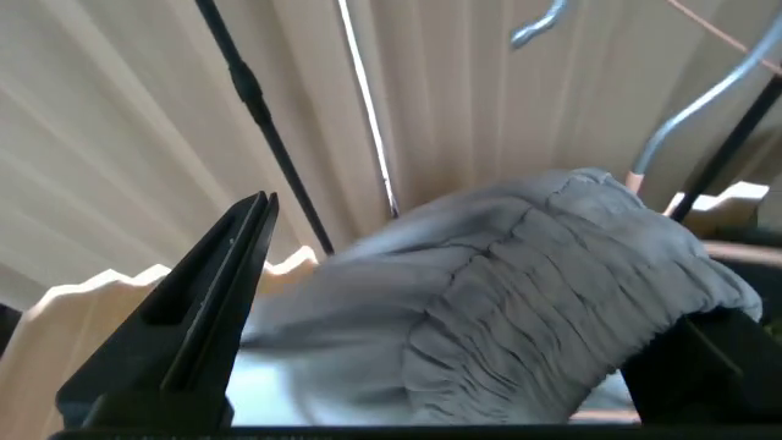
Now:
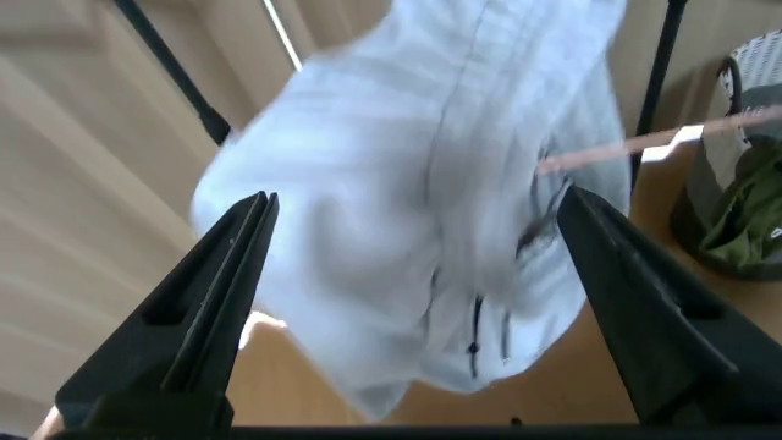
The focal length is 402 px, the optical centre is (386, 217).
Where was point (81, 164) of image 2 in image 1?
[100, 75]
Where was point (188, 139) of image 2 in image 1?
[214, 76]
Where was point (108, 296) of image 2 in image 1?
[110, 207]
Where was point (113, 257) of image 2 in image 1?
[120, 172]
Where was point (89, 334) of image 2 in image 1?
[89, 236]
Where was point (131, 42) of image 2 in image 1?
out of view
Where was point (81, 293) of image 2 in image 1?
[85, 199]
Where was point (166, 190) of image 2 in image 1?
[183, 121]
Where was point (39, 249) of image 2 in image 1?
[49, 149]
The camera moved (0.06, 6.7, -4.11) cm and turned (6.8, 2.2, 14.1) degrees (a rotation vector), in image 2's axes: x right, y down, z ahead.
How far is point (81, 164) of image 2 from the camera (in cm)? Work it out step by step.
Match in image 1: (100, 75)
Lens distortion: small
With the camera's turn undone = (100, 75) rotated by (-6.8, -2.2, -14.1) degrees = (63, 198)
Parallax in y = 198 - 164 = 34 px
Pixels from centre = 198 - 217 = -19 px
Depth = (focal length * move down - pixels from centre * move ahead) / parallax = (402 * 6.7 - (-19) * (-4.11)) / 34 = (2693.4 - 78.09) / 34 = 2615.31 / 34 = 76.9 cm
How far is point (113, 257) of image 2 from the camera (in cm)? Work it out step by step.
Match in image 1: (120, 172)
Lens distortion: small
With the camera's turn undone = (120, 172) rotated by (-6.8, -2.2, -14.1) degrees = (99, 289)
Parallax in y = 289 - 257 = 32 px
Pixels from centre = 289 - 217 = 72 px
Depth = (focal length * move down - pixels from centre * move ahead) / parallax = (402 * 6.7 - 72 * (-4.11)) / 32 = (2693.4 - (-295.92)) / 32 = 2989.32 / 32 = 93.4 cm
